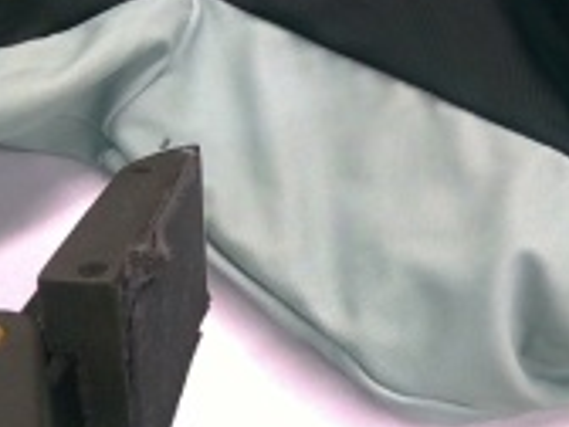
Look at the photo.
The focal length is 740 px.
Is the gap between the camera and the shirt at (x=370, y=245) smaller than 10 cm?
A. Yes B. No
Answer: B. No
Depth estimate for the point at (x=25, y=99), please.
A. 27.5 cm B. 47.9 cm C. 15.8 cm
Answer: C. 15.8 cm
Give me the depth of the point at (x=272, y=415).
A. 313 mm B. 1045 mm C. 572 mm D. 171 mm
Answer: D. 171 mm
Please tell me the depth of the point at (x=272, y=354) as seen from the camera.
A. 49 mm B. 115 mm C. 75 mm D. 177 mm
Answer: D. 177 mm
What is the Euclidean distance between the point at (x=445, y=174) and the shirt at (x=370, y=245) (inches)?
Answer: 1.0 in
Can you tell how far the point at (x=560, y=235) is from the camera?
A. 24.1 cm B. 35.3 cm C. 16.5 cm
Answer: C. 16.5 cm
